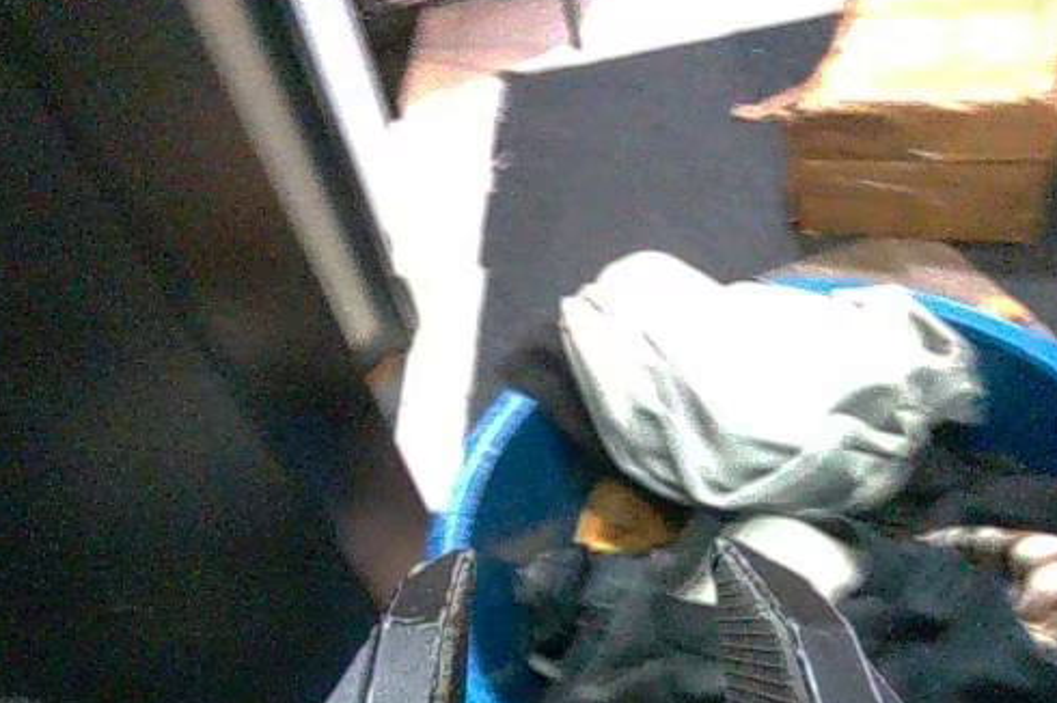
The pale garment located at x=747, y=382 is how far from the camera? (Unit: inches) About 14.9 in from the camera.
